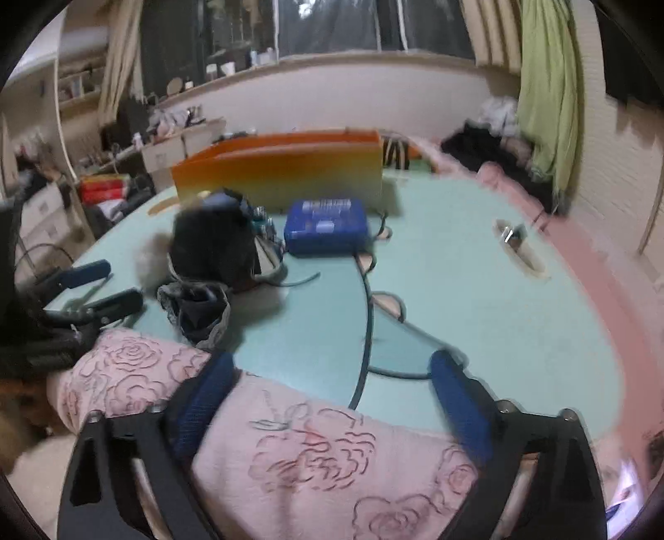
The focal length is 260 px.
(1) Camera distance of the spot at pixel (424,101) (centimeters)? Leave out the unit.
Solution: 106.3
(2) does the spot at pixel (340,335) exceed 7.9 cm in distance from the camera
(yes/no)
Solution: yes
(3) whats closer to the camera the spot at pixel (401,310) or the spot at pixel (406,68)
Solution: spot at pixel (401,310)
